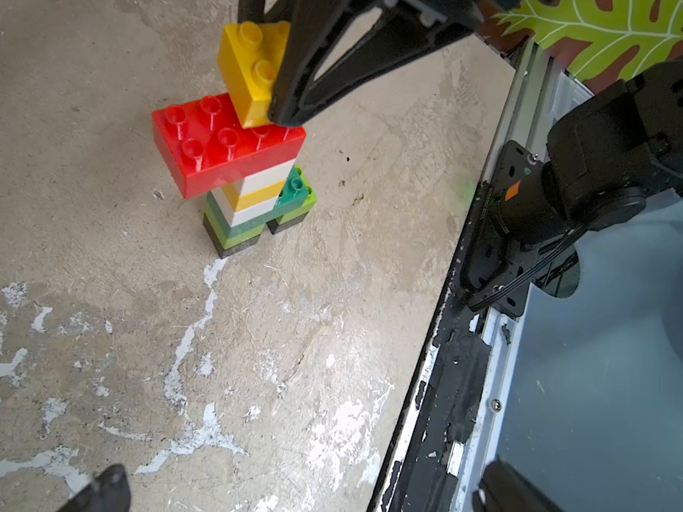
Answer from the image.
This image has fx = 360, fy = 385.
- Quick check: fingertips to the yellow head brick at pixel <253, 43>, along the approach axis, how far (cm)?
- 10.4 centimeters ahead.
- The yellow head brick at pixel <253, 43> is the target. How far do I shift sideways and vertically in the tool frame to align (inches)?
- You'd move 0.9 inches to the left and 4.0 inches up.
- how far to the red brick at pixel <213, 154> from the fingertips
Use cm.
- Something like 12.6 centimeters.
